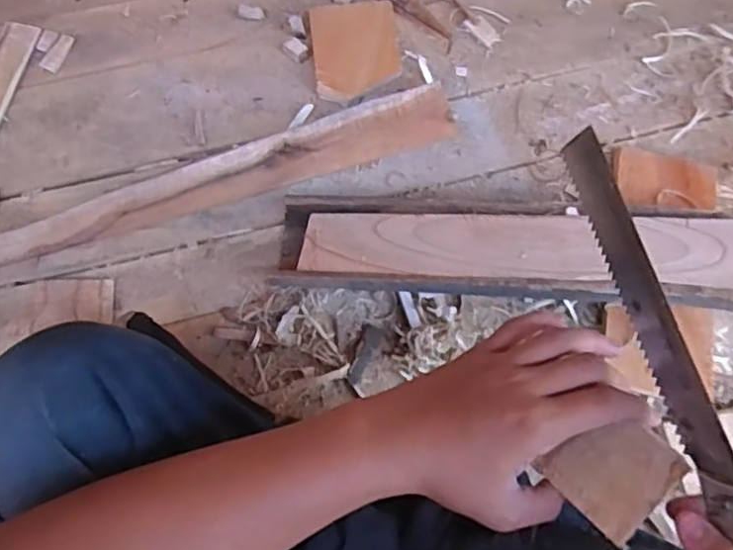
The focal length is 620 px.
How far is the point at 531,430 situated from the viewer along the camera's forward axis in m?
0.353

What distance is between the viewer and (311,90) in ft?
2.134

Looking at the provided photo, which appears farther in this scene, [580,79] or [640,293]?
[580,79]

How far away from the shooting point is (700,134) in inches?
26.41

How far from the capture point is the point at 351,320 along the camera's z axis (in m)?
0.612

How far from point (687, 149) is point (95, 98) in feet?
2.070

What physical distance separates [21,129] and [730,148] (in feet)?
2.442

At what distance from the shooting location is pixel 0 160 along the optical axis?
60.9 centimetres

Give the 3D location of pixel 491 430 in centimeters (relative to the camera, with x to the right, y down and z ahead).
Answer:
(6.5, 8.0, 35.3)

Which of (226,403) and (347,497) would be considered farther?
(226,403)

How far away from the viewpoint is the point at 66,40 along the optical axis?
0.641 metres

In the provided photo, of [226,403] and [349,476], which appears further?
[226,403]

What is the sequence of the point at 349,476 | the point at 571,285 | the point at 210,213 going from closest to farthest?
the point at 349,476 < the point at 571,285 < the point at 210,213

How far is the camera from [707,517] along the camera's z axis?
1.131 ft

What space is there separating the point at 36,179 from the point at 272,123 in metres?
0.252

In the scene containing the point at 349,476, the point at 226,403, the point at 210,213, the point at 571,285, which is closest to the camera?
the point at 349,476

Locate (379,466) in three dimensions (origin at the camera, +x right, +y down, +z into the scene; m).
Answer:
(0.005, 0.100, 0.353)

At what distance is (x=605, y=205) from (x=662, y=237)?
24.0 cm

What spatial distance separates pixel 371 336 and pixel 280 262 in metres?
0.114

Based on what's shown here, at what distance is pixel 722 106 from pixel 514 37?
0.227 metres

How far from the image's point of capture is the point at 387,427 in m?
0.361

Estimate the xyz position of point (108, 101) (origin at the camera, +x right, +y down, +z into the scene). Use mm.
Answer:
(-281, -188, 635)

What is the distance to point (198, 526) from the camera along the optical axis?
12.83 inches
